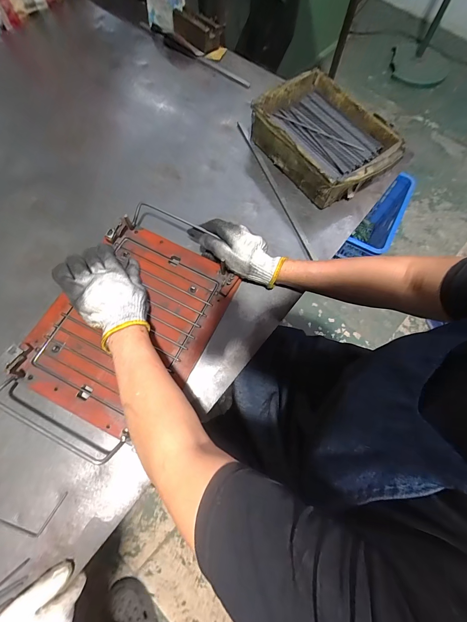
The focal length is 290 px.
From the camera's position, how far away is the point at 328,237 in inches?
20.96

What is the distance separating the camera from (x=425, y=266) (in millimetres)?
369

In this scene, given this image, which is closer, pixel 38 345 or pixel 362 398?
pixel 362 398

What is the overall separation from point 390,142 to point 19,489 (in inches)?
31.67

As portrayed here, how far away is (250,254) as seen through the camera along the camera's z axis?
0.43 metres

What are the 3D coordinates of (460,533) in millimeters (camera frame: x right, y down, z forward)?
(117, 115, 148)

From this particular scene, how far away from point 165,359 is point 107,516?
215 millimetres

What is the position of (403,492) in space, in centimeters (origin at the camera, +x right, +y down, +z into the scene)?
(11.0, 11.7, 18.5)

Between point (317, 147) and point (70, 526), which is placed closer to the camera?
point (70, 526)

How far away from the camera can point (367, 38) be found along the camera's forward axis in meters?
1.55

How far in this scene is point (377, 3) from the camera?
1266 millimetres

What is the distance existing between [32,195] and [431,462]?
2.146 feet

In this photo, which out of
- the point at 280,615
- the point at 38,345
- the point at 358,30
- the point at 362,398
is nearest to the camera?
the point at 280,615

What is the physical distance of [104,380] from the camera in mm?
419

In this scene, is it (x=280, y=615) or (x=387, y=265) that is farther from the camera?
(x=387, y=265)

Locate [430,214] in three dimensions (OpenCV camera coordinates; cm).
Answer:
(97.5, -47.9, 141.9)

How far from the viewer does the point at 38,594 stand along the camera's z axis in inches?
13.05

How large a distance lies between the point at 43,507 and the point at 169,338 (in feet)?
0.89

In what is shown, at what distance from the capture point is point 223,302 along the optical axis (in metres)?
0.47

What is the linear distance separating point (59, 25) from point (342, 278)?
1014 mm

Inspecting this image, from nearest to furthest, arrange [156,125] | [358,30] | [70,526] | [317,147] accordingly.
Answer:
[70,526]
[317,147]
[156,125]
[358,30]

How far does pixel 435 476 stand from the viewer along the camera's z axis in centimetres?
17.2
